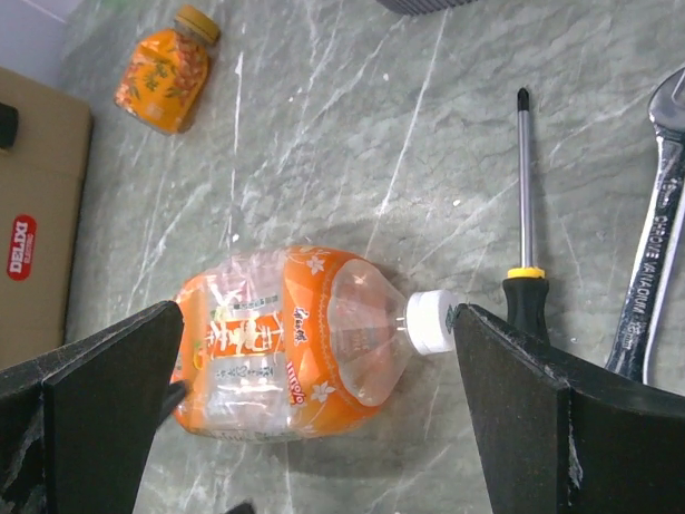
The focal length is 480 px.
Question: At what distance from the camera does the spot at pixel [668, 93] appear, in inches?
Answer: 8.3 in

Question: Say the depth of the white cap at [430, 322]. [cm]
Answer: 22.5 cm

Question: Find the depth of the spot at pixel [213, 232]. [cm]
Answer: 42.8 cm

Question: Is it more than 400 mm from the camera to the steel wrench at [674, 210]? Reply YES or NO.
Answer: NO

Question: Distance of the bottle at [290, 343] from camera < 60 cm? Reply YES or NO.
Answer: YES

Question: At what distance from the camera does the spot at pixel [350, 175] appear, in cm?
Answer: 33.2 cm

